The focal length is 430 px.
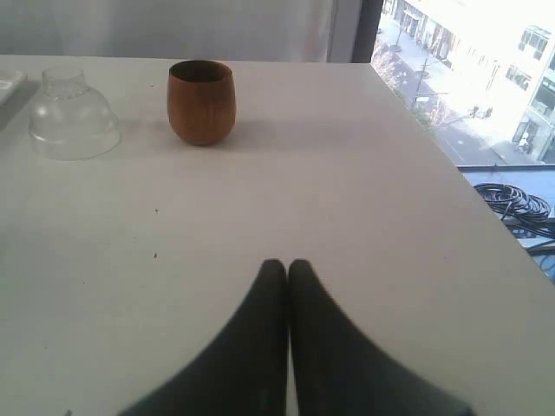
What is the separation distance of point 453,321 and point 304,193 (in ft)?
0.593

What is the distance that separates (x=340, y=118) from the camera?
1.940 feet

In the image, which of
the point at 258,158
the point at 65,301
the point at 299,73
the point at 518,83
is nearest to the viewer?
the point at 65,301

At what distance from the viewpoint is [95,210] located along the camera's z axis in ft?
1.267

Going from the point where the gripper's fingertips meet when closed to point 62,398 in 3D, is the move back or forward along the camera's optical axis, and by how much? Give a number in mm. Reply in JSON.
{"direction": "forward", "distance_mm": 130}

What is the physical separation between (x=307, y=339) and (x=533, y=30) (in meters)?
2.158

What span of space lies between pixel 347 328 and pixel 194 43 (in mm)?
756

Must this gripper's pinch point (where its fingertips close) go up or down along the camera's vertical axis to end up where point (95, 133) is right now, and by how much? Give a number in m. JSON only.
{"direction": "up", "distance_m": 0.093}

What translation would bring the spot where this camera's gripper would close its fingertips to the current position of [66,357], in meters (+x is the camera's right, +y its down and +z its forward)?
(-0.133, 0.072, 0.150)

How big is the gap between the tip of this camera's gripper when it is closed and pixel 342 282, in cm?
23.3

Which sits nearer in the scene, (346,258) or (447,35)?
(346,258)

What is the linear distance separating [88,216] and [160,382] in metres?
0.177

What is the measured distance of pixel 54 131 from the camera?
44.4 centimetres

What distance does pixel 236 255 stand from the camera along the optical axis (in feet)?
1.171

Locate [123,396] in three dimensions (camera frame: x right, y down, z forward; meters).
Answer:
(-0.090, 0.122, 0.254)

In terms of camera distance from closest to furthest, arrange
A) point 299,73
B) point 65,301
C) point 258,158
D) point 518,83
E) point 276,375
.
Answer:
point 276,375 < point 65,301 < point 258,158 < point 299,73 < point 518,83

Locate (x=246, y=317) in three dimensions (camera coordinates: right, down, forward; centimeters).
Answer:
(-0.6, 2.6, 8.7)

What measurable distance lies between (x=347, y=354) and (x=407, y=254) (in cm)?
32.3

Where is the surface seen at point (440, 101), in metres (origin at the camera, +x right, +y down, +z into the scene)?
(0.804, -0.425, 2.103)

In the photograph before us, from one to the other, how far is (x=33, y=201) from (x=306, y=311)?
37.4 cm

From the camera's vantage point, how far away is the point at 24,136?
0.474 metres

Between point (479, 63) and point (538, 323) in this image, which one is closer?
point (538, 323)

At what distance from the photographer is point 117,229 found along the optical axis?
1.209 ft

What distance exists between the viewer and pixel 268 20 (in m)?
0.757

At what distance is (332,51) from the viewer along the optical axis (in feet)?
2.651

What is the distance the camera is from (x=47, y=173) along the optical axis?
1.388 feet

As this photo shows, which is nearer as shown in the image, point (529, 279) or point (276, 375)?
point (276, 375)
